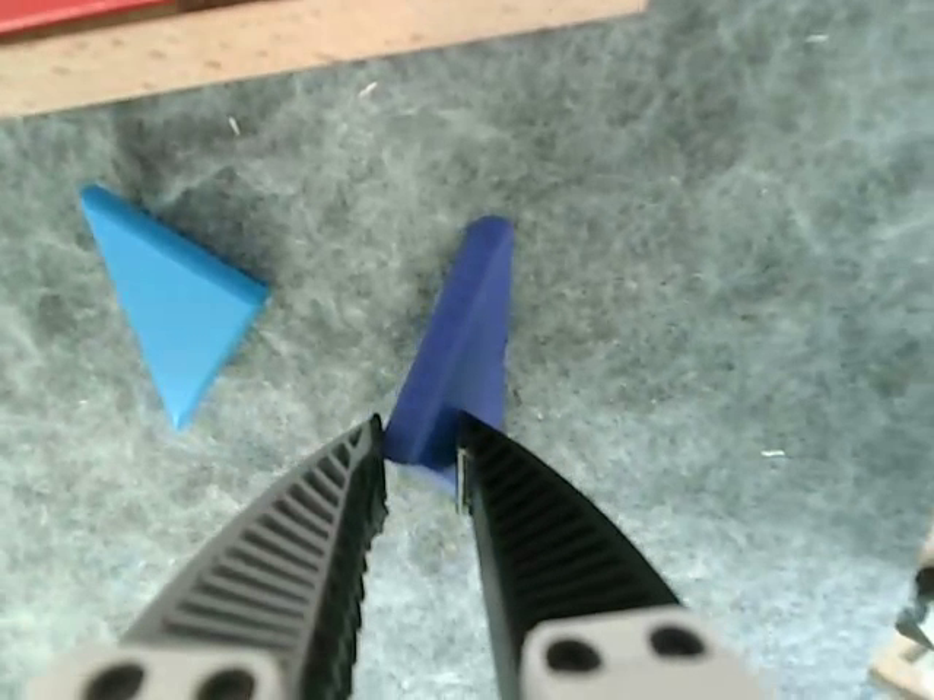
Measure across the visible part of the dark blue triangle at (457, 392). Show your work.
Actual size ≈ 4.3 cm
Edges: (427, 467), (512, 259)
Size in the image = √((512 − 427)² + (467 − 259)²) = 225 px
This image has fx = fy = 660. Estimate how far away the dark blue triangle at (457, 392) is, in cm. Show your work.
Distance = focal length × actual size / size in the image = 660 × 4.3 / 225 = 12.6 cm
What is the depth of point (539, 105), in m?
0.114
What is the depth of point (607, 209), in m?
0.122
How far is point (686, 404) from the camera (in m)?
0.140
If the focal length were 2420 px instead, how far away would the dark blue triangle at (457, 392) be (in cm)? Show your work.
Distance = focal length × actual size / size in the image = 2420 × 4.3 / 225 = 46.2 cm
